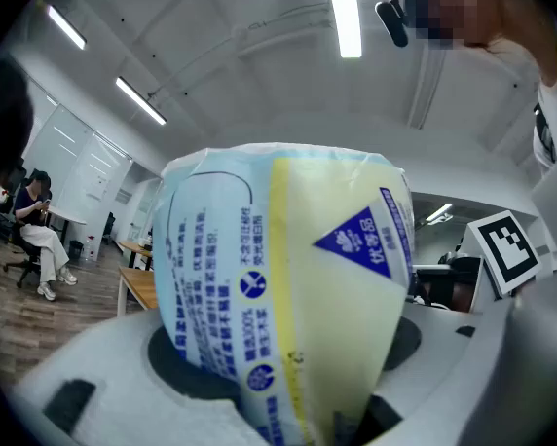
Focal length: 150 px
Say the depth of point (262,116). Report lengths in m. Tell me briefly.
Estimated at 2.63 m.

Find the depth of point (266,134). Report lengths in m. Answer in a sentence.
It's roughly 2.51 m from the lens.

Find the depth of point (198,109). Report lengths in m. Tell me briefly.
Looks like 2.48 m.

which is deeper point (403,124) or point (285,99)
Answer in a sentence.
Point (285,99) is further.

Given 4 m, is point (319,93) nearer the camera than that? (yes/no)
Yes

